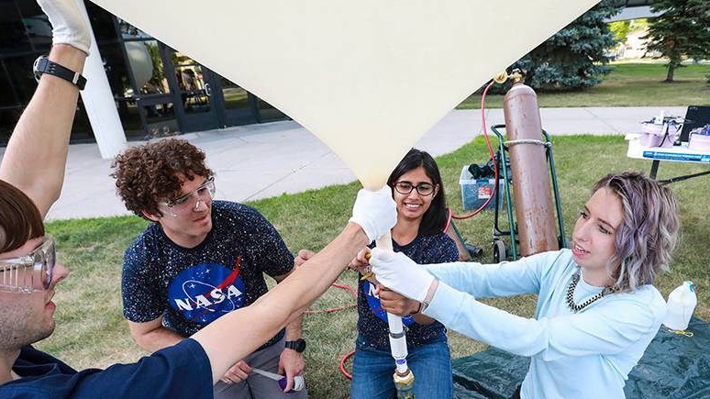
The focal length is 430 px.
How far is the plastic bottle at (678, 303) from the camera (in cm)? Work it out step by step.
Edge pixels: (690, 280), (671, 330)
Actual span ≈ 34.6 cm
Span in pixels = √((690 − 671)² + (330 − 280)²) = 53 px
Depth = focal length × actual span / span in pixels = 430 × 34.6 / 53 = 280.7 cm
